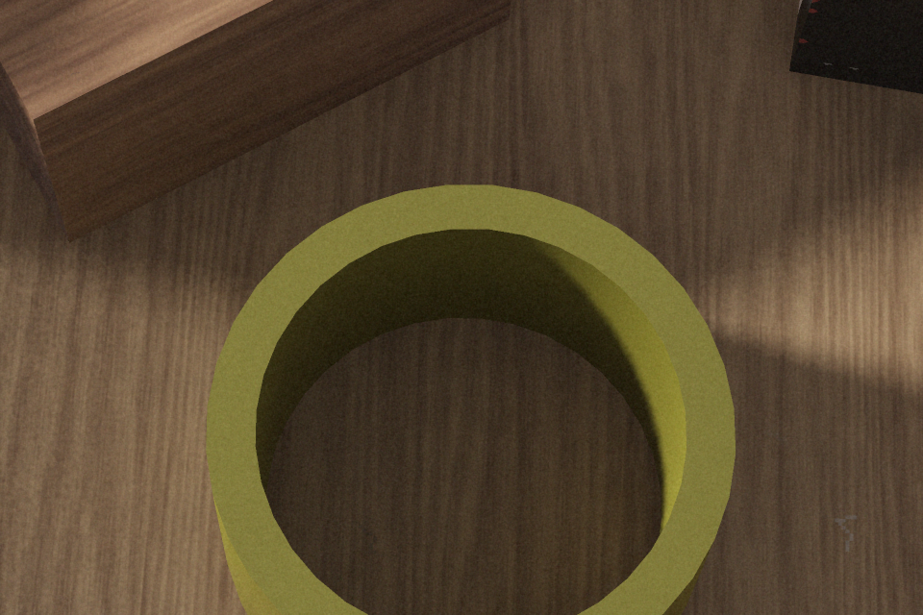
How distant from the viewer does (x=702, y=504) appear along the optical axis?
0.486 m

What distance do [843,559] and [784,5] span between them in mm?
118

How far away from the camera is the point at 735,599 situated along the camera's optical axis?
530 mm

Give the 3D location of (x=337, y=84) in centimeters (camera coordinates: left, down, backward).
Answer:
(2.5, -4.4, -55.2)

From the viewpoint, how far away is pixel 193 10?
0.502m

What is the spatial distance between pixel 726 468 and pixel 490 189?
67 mm

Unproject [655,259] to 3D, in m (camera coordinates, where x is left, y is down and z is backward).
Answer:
(-0.035, -0.009, -0.501)

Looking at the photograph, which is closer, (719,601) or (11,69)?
(11,69)

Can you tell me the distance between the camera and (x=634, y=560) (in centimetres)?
53.2

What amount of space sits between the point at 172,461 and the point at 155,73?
7.9 centimetres

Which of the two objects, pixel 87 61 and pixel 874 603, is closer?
pixel 87 61

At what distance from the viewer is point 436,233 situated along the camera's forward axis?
0.503m

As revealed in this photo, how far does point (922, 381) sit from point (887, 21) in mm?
71

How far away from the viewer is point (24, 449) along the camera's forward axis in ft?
1.759

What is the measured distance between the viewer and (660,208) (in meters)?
0.557

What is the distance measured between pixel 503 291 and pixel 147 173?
0.241 feet

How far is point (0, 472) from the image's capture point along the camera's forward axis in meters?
0.535

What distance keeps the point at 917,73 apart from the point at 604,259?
0.310 feet

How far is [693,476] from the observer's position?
488 mm

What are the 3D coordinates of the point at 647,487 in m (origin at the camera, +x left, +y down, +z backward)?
(-0.036, 0.035, -0.537)

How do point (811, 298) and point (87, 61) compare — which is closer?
point (87, 61)
